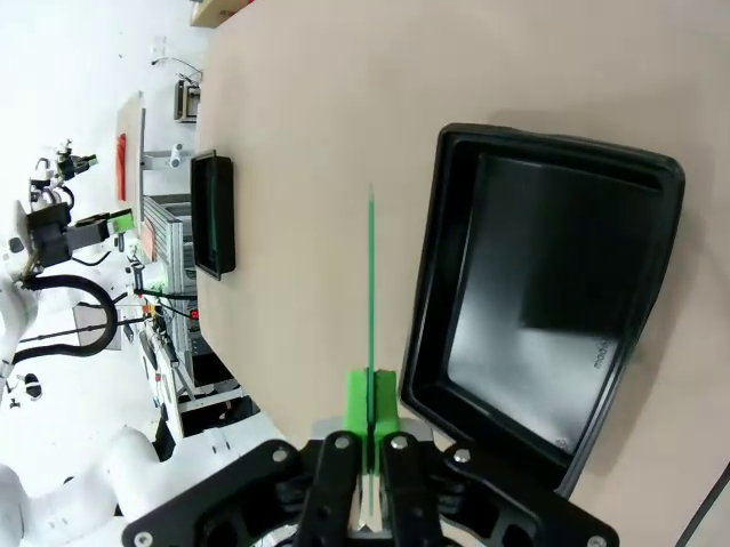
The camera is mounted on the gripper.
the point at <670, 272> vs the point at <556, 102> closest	The point at <670, 272>
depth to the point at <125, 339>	2.602m
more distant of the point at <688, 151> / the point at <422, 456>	The point at <688, 151>
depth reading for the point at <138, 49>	2.405m
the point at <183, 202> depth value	2.139m
